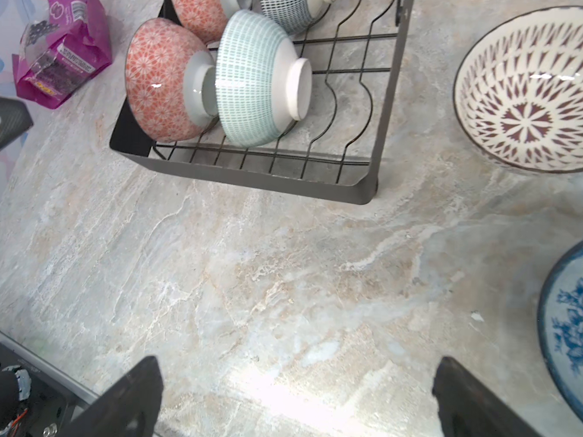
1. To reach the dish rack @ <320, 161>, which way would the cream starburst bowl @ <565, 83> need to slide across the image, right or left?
Left
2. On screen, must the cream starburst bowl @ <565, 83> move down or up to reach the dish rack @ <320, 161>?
Down
